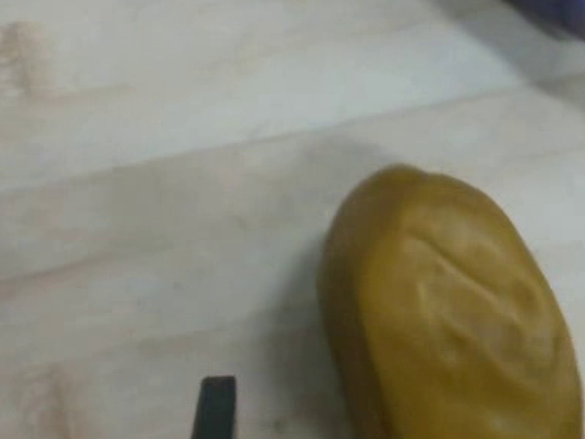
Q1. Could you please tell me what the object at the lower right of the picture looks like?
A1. A lumpy, yellow-brown, potato-like object

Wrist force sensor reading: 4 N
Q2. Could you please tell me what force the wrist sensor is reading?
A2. The wrist force sensor is reading 4 N.

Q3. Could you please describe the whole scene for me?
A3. A lumpy yellow-brown object, rather like a potato, rests on a pale surface with a wood-like look. A small dark piece pokes in at the bottom edge, and part of something dark purple or blue shows in the top right corner. The image is somewhat blurry.

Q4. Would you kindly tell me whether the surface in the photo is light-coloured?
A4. Yes, it is.

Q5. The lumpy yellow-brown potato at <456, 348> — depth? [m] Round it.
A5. 0.21 m

